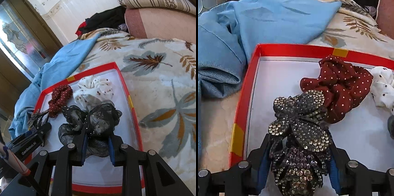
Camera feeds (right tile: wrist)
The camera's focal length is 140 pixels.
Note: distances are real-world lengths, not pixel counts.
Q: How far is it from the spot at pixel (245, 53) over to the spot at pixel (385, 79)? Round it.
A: approx 20 centimetres
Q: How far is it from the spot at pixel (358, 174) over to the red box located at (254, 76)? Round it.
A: approx 16 centimetres
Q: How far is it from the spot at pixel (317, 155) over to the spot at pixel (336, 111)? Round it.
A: approx 5 centimetres
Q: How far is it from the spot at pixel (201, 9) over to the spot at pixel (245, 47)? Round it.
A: approx 75 centimetres
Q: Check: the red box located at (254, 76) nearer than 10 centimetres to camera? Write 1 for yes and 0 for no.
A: 0
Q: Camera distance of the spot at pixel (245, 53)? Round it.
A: It's about 19 centimetres away.
